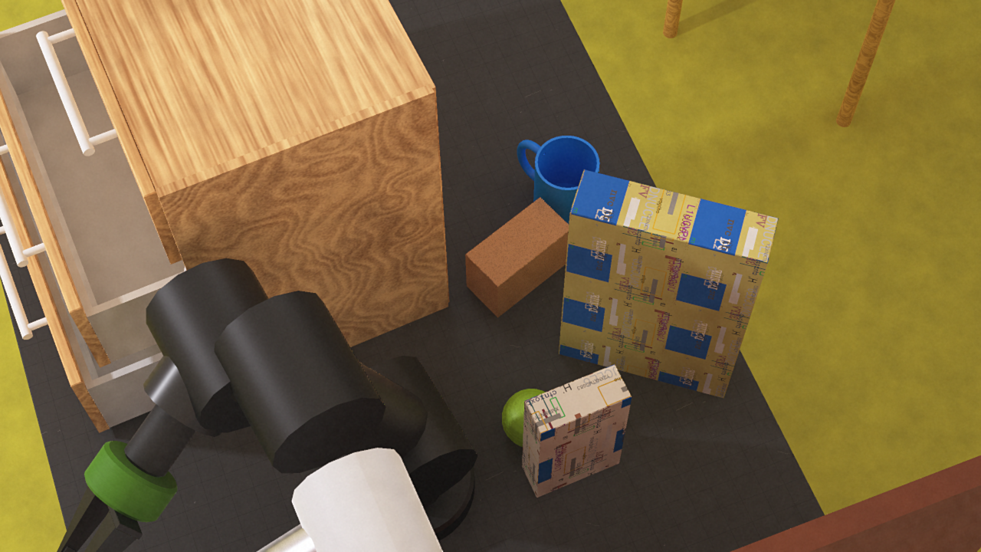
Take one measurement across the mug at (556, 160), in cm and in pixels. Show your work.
Physical size ≈ 8.7 cm
Opposite edges: (533, 201), (571, 135)
Apparent size = √((571 - 533)² + (201 - 135)²) = 76 px
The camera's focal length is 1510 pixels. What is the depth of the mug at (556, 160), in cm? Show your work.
Distance = focal length × physical size / apparent size = 1510 × 8.7 / 76 = 172.9 cm
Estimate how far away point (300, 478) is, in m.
1.628
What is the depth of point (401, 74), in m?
1.363
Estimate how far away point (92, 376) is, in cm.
158.8
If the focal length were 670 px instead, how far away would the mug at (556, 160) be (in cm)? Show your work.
Distance = focal length × physical size / apparent size = 670 × 8.7 / 76 = 76.7 cm
